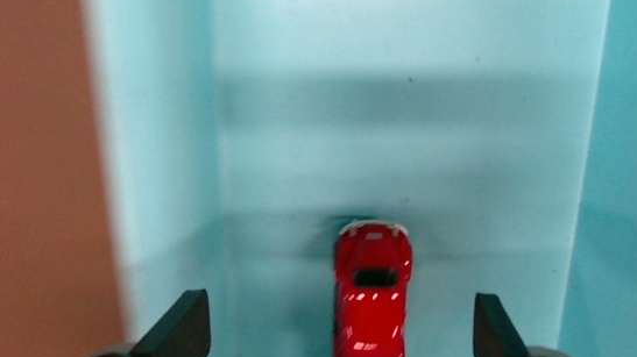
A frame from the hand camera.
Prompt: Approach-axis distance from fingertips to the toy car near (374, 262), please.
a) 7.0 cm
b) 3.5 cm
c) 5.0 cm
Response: a

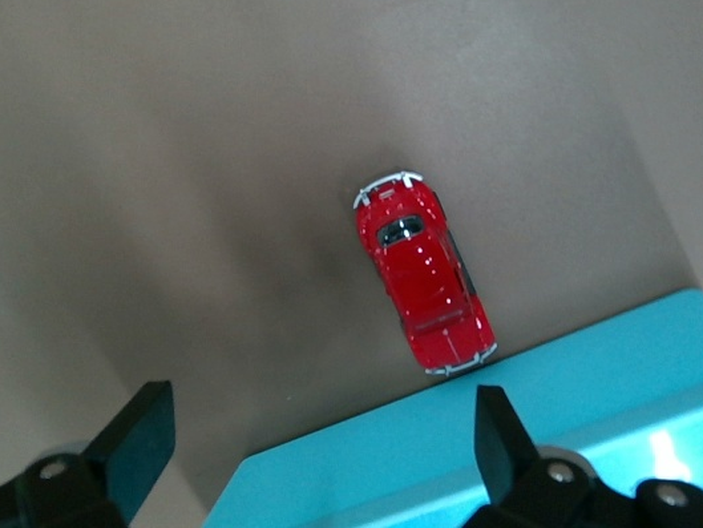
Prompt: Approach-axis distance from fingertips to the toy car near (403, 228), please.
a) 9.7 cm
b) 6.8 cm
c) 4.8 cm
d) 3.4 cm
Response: a

